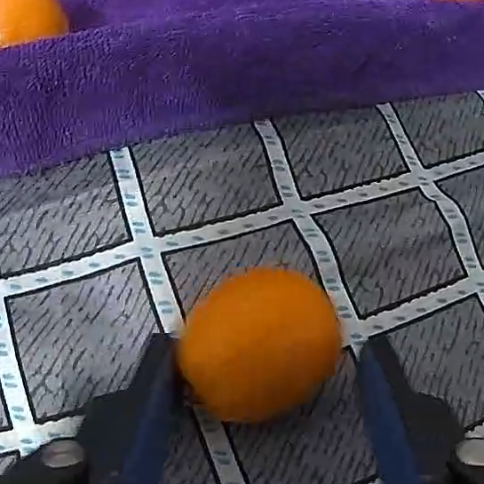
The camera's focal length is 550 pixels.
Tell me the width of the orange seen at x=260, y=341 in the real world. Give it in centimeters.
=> Around 3cm, I'd say.
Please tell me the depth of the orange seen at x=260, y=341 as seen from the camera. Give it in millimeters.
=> I'd estimate 104mm.
